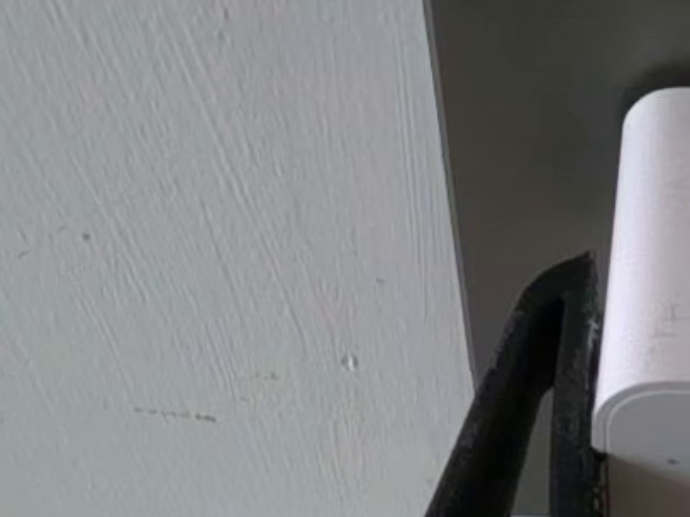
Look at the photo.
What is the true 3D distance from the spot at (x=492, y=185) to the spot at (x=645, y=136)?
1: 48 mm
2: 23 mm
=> 2: 23 mm
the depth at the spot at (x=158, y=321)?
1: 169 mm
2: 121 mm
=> 1: 169 mm
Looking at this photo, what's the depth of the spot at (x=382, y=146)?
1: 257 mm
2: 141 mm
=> 2: 141 mm
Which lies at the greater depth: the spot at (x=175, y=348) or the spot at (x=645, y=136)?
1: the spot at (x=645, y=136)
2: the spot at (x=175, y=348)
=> 2: the spot at (x=175, y=348)
